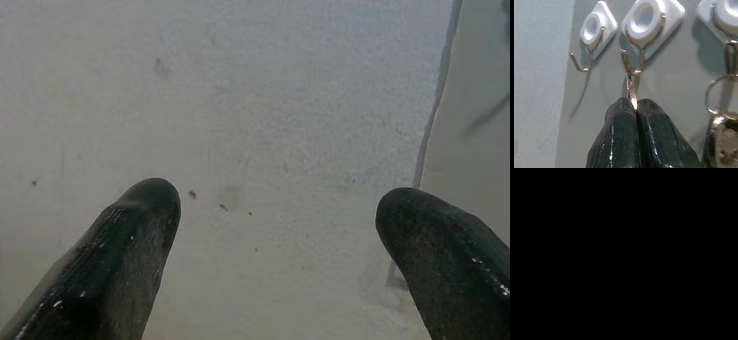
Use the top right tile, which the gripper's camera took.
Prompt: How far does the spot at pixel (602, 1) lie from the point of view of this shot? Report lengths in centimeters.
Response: It's roughly 18 cm from the lens.

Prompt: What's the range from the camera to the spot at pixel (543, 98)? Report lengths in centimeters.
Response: 26 cm.

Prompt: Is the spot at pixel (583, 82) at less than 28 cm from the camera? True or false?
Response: True

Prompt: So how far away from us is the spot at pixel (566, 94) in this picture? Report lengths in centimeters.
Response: Close to 21 cm.

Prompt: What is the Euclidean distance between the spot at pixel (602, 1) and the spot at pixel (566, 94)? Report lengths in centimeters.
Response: It comes to 10 cm.

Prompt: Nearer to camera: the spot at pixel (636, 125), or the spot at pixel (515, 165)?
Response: That would be the spot at pixel (636, 125).

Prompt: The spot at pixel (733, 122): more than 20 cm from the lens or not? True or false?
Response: False

